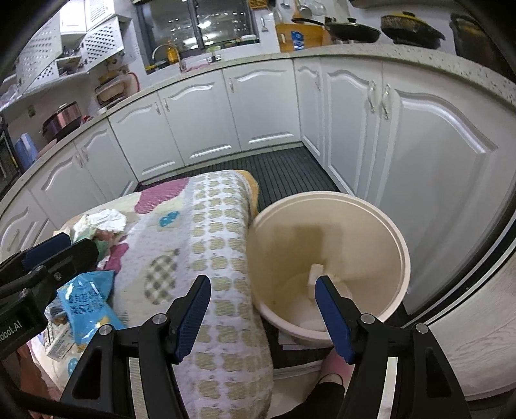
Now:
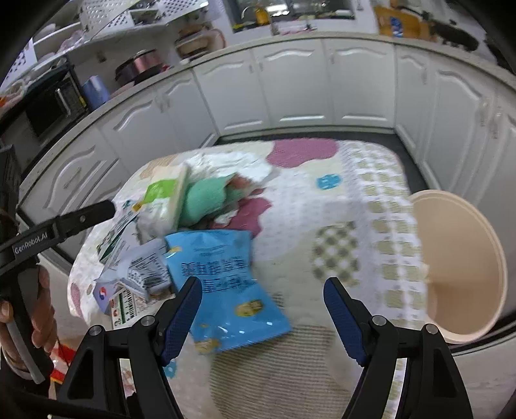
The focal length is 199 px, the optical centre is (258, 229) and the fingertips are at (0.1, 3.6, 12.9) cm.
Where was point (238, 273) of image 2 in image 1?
[95, 298]
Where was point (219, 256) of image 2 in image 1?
[87, 289]
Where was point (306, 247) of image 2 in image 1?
[143, 276]
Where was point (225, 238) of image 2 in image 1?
[90, 277]
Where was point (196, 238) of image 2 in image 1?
[75, 278]
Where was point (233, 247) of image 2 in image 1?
[94, 282]
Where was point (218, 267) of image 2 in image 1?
[86, 296]
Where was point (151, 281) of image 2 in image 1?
[55, 310]
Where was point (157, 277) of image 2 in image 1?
[59, 307]
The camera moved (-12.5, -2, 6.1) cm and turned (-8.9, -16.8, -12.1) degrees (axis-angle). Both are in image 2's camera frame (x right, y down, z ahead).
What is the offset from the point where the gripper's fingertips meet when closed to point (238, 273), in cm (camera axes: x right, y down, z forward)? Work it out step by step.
In image 1: (95, 298)
Lens distortion: too large to triangulate
Depth: about 16.4 cm
Right of the camera = (x - centre x) * depth / focal length = (238 - 258) * 16.4 / 199 = -1.6 cm
Down from the camera = (y - centre y) * depth / focal length = (273 - 229) * 16.4 / 199 = 3.6 cm
From the fingertips = (right, down, depth) - fingertips = (-1.6, 3.6, 16.4) - (0.1, 3.6, 12.9) = (-1.7, 0.0, 3.5) cm
If I closed now, would that point be between the fingertips? no
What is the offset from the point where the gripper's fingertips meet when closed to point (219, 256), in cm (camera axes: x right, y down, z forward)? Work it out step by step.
In image 1: (87, 289)
Lens distortion: too large to triangulate
Depth: about 16.8 cm
Right of the camera = (x - centre x) * depth / focal length = (219 - 258) * 16.8 / 199 = -3.3 cm
Down from the camera = (y - centre y) * depth / focal length = (256 - 229) * 16.8 / 199 = 2.3 cm
From the fingertips = (right, down, depth) - fingertips = (-3.3, 2.3, 16.8) - (0.1, 3.6, 12.9) = (-3.4, -1.3, 3.9) cm
If I closed now, would that point be between the fingertips? no
